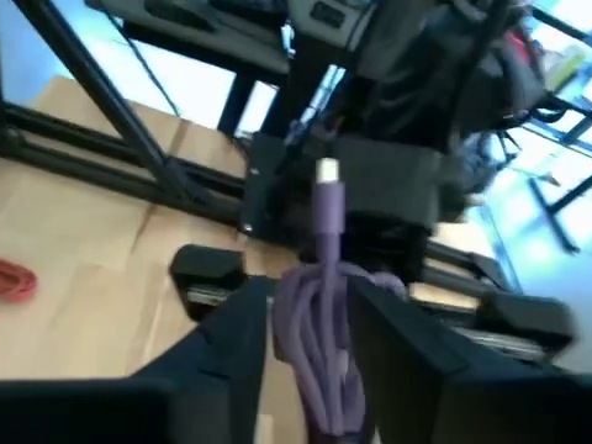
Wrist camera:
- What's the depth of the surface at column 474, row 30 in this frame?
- 6.7 in
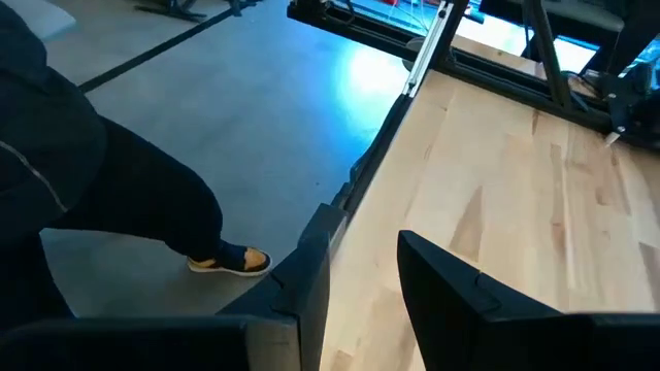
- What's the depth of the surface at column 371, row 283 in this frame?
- 11.9 in
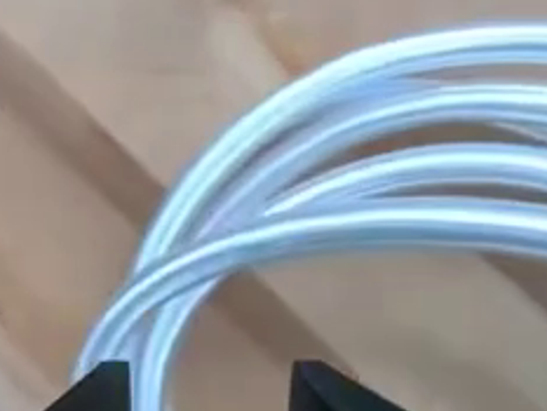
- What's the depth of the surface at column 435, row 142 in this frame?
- 5.3 in
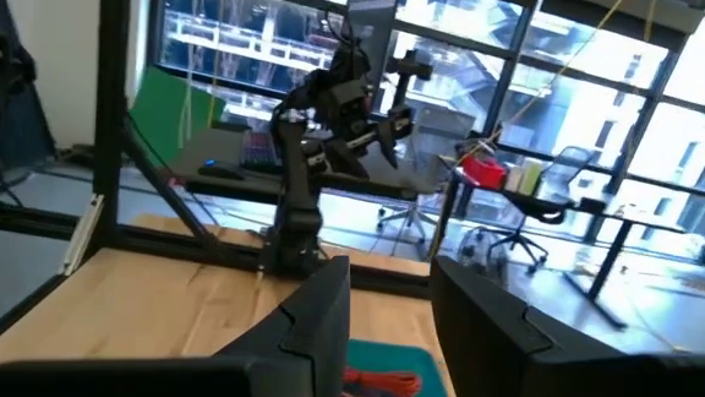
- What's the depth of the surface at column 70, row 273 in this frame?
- 26.4 in
